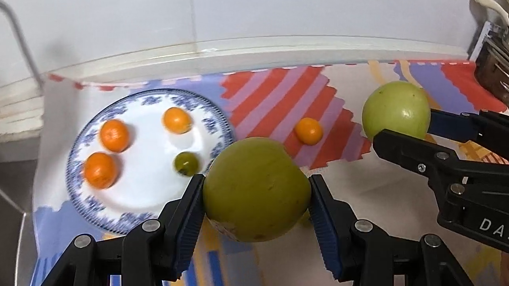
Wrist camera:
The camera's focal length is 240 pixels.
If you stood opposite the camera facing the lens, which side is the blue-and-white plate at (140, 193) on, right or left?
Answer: Right
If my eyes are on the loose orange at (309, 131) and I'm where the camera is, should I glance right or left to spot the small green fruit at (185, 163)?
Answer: Left
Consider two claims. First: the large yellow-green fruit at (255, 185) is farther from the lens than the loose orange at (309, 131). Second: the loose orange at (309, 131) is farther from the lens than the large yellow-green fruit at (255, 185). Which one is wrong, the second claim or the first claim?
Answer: The first claim
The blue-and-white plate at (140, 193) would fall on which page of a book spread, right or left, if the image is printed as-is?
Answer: Left
